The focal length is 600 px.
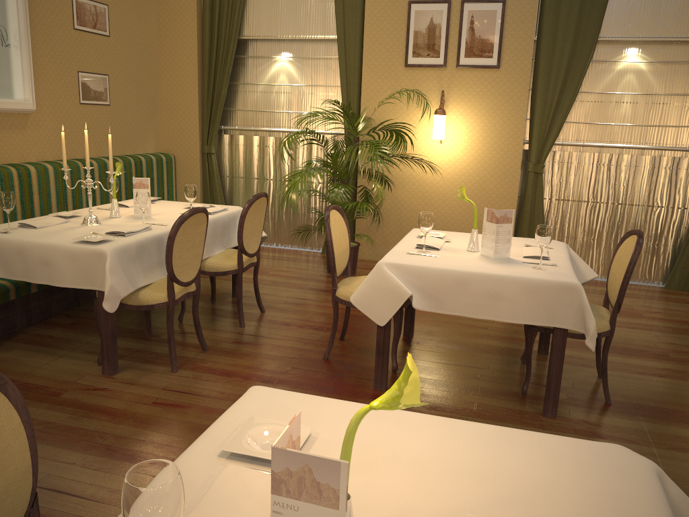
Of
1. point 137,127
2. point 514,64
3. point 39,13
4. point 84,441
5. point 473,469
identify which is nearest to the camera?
point 473,469

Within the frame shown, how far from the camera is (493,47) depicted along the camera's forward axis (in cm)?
569

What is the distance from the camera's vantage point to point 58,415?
9.71 feet

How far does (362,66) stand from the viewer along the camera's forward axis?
6.14 m

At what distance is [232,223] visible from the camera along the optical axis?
459 cm

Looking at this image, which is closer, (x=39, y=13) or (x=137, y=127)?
(x=39, y=13)

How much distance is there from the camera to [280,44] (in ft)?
21.3

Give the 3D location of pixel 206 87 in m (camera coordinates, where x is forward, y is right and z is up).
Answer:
(6.57, -1.51, 1.88)

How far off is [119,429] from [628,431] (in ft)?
8.26

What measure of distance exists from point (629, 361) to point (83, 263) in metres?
3.44

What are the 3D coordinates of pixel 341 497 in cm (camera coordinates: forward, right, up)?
(83, 0, -33)

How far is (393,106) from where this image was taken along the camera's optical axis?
608 centimetres

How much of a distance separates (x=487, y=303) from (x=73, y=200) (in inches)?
156

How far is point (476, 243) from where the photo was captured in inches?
137

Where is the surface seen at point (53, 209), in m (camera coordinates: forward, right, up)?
(5.10, -2.49, 0.42)

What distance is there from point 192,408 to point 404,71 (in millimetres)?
4164

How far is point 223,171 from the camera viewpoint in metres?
6.95

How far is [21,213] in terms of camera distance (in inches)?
188

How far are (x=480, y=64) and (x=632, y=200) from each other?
1.99 m

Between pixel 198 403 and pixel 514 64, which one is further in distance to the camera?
pixel 514 64

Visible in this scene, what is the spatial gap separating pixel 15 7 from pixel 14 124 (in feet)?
3.02

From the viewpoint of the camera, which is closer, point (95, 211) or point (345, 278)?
point (345, 278)

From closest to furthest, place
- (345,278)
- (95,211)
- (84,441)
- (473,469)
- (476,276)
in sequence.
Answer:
(473,469)
(84,441)
(476,276)
(345,278)
(95,211)
